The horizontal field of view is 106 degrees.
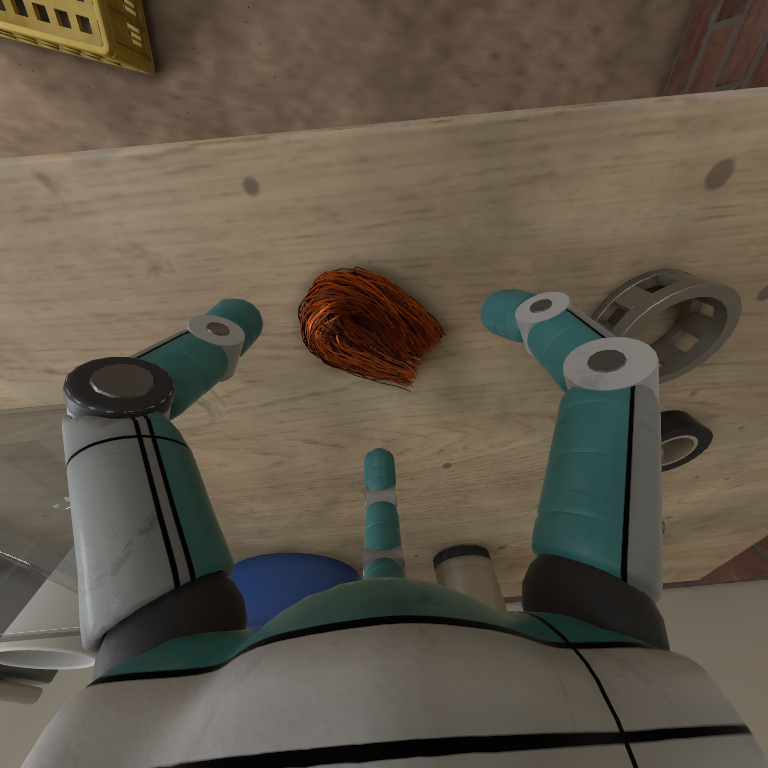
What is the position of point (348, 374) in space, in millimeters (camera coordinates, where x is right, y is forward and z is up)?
(-25, 204, 7)

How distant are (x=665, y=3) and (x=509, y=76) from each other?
0.372 metres

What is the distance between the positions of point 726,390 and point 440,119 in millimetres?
302

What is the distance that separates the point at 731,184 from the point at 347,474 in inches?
12.24

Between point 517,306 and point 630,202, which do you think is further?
point 630,202

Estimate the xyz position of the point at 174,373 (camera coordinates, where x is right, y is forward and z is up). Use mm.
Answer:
(-52, 72, 3)

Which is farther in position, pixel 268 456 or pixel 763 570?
pixel 763 570

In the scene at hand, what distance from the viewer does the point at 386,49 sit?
2.343 ft

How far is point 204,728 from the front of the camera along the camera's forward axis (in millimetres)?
23

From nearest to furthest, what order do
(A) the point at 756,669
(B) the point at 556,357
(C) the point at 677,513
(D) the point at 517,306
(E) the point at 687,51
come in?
1. (B) the point at 556,357
2. (D) the point at 517,306
3. (C) the point at 677,513
4. (A) the point at 756,669
5. (E) the point at 687,51

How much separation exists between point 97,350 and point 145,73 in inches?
39.11

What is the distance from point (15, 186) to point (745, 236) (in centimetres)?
37.4

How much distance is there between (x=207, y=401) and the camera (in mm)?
212

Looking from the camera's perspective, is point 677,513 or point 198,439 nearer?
point 198,439

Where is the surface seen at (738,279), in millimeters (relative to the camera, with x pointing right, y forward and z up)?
(219, 177, 65)

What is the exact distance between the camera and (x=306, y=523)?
324 millimetres

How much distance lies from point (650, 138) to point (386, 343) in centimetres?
15.6

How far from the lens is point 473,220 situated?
5.90 inches

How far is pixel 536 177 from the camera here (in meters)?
0.140

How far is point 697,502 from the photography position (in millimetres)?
343

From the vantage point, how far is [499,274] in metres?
0.167

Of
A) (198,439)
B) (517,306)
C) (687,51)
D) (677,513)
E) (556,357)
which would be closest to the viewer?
(556,357)

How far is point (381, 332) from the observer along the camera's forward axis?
0.541ft
